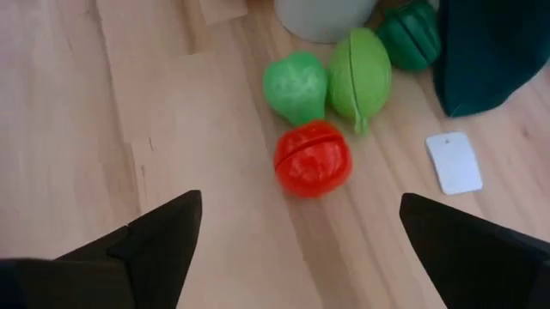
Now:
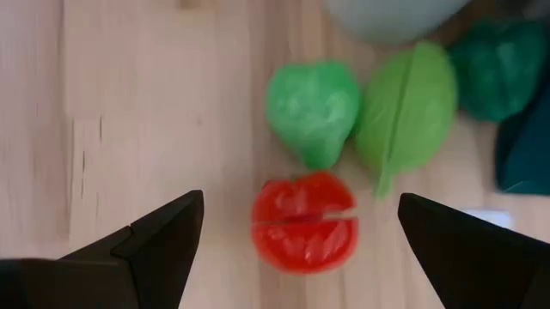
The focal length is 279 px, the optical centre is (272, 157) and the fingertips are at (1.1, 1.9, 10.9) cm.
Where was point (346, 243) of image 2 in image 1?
[344, 162]
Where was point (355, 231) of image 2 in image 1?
[348, 150]
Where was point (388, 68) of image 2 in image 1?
[338, 49]
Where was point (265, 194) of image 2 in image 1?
[278, 146]
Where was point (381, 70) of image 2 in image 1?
[334, 52]
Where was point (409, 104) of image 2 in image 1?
[357, 64]
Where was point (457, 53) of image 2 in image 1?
[381, 32]
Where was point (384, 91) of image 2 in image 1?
[339, 62]
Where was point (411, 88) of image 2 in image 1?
[355, 55]
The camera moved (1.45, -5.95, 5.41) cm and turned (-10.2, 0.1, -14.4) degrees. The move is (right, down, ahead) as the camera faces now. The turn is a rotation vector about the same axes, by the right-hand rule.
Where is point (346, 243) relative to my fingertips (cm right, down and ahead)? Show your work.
In image 1: (344, 162)
Lens distortion: small
With the camera's turn undone = (344, 162) rotated by (10.2, -0.1, 14.4) degrees = (347, 130)
Parallax in y = 130 − 243 = -113 px
Pixels from centre = 130 − 157 = -27 px
Depth = (focal length × move down − pixels from centre × move ahead) ÷ parallax = (279 × (-5.95) − (-27) × 5.41) ÷ (-113) = (-1660.05 − (-146.07)) ÷ (-113) = -1513.98 ÷ (-113) = 13.4 cm
Right of the camera = (x − centre x) × depth ÷ focal length = (346 − 272) × 13.4 ÷ 279 = 3.6 cm
Down from the camera = (y − centre y) × depth ÷ focal length = (243 − 157) × 13.4 ÷ 279 = 4.1 cm
From the fingertips = (right, down, depth) − fingertips = (3.6, 4.1, 13.4) − (1.1, 1.9, 10.9) = (2.5, 2.2, 2.5) cm
Would the fingertips close on that exact spot? no
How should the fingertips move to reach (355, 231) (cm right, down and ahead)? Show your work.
In image 1: (348, 150)
Lens distortion: small
With the camera's turn undone = (348, 150) rotated by (10.2, -0.1, 14.4) degrees = (354, 120)
Parallax in y = 120 − 231 = -111 px
Pixels from centre = 120 − 157 = -37 px
Depth = (focal length × move down − pixels from centre × move ahead) ÷ parallax = (279 × (-5.95) − (-37) × 5.41) ÷ (-111) = (-1660.05 − (-200.17)) ÷ (-111) = -1459.88 ÷ (-111) = 13.2 cm
Right of the camera = (x − centre x) × depth ÷ focal length = (355 − 272) × 13.2 ÷ 279 = 3.9 cm
Down from the camera = (y − centre y) × depth ÷ focal length = (231 − 157) × 13.2 ÷ 279 = 3.5 cm
From the fingertips = (right, down, depth) − fingertips = (3.9, 3.5, 13.2) − (1.1, 1.9, 10.9) = (2.8, 1.6, 2.3) cm
Would the fingertips close on that exact spot? no
